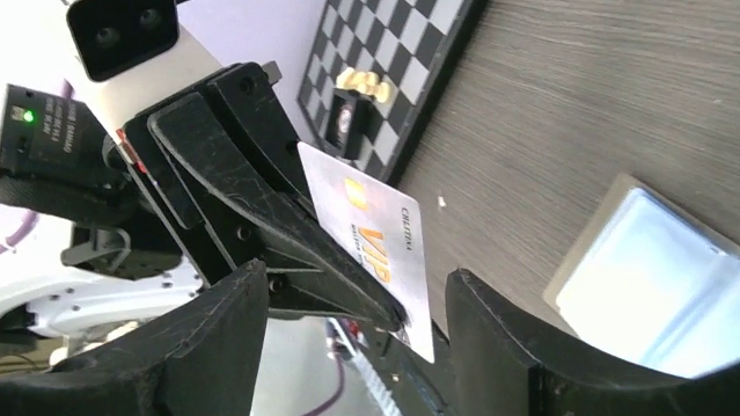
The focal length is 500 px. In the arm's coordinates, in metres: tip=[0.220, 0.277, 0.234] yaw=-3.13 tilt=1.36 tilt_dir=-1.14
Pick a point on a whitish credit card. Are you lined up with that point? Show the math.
Whitish credit card: pixel (390, 242)
Going straight down, the gripper lands at: (721, 298)
Error right in the image: about -0.005 m
Error up in the image: about 0.012 m
Image right, in the arm's axes = (cos(yaw), sin(yaw)) = (cos(-3.13), sin(-3.13)) = (-1.000, -0.012)
Image up, in the arm's axes = (-sin(yaw), cos(yaw)) = (0.012, -1.000)
Move = error right * image right + error up * image up = -0.005 * (-1.000, -0.012) + 0.012 * (0.012, -1.000) = (0.005, -0.012) m
Goal = tip + move = (0.220, 0.277) + (0.005, -0.012) = (0.225, 0.265) m
Length of the move = sqrt(0.005^2 + (-0.012)^2) = 0.013 m
Lined up (within 0.02 m)? 0.013 < 0.02, so yes
